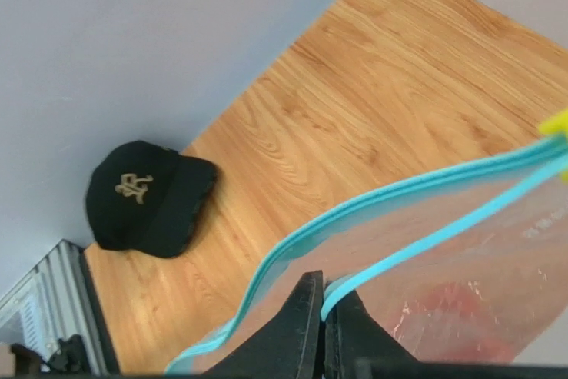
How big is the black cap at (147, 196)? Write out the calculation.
True span ≈ 16.8 cm
Edge pixels: (131, 249), (163, 147)
Span in the image = √((163 − 131)² + (249 − 147)²) = 107 px
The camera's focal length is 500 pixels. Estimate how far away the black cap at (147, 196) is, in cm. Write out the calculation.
Depth = focal length × true span / span in the image = 500 × 16.8 / 107 = 78.5 cm
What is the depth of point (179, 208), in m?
0.730
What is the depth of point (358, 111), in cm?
67.8
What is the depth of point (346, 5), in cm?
77.8
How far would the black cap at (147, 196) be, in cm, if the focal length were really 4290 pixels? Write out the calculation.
Depth = focal length × true span / span in the image = 4290 × 16.8 / 107 = 673.6 cm
